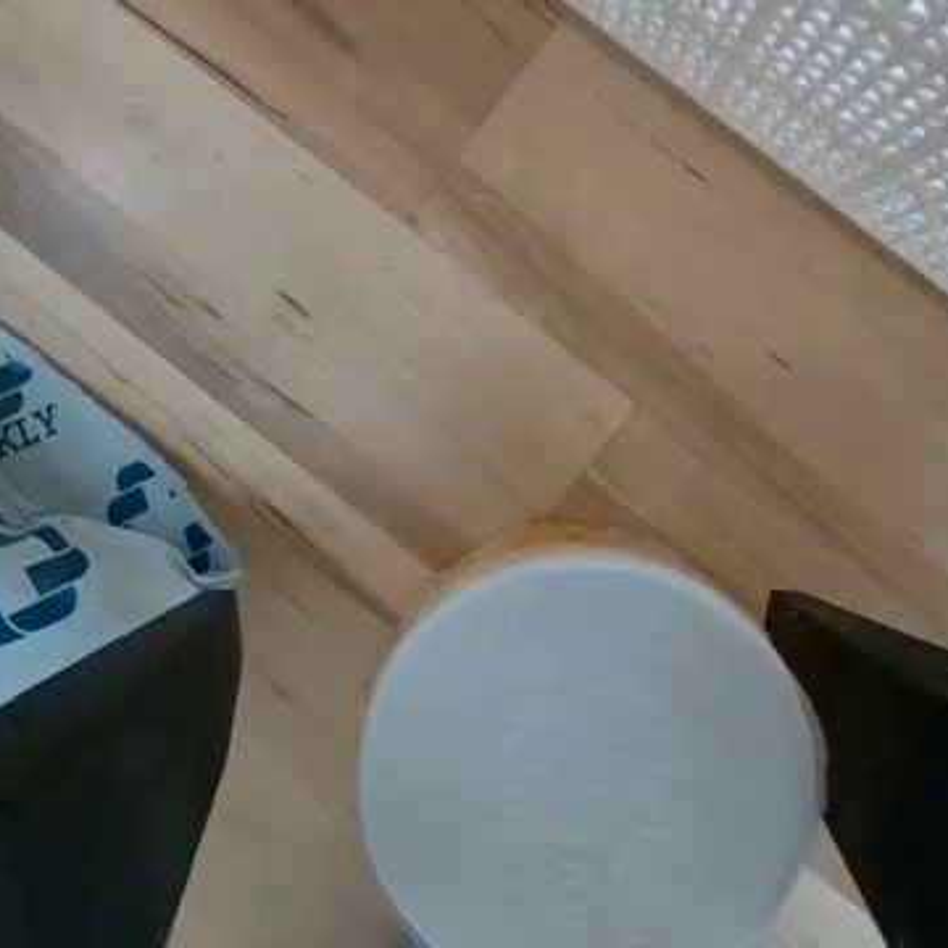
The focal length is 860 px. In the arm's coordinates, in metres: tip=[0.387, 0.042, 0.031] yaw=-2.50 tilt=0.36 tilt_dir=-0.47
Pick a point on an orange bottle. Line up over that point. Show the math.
Orange bottle: pixel (591, 764)
Where the gripper would land: (519, 621)
Offset right in the picture ≈ 0.009 m
Offset up in the picture ≈ -0.008 m
Picture right, in the arm's axes = (cos(yaw), sin(yaw)) = (cos(-2.50), sin(-2.50)) = (-0.801, -0.598)
Picture up, in the arm's axes = (-sin(yaw), cos(yaw)) = (0.598, -0.801)
Move = offset right · picture right + offset up · picture up = 0.009 · (-0.801, -0.598) + (-0.008) · (0.598, -0.801) = (-0.012, 0.001) m
Goal = tip + move = (0.387, 0.042) + (-0.012, 0.001) = (0.375, 0.043) m
Distance to move = √((-0.012)² + 0.001²) = 0.012 m
Lined up already (within 0.02 m)? 0.012 < 0.02, so yes
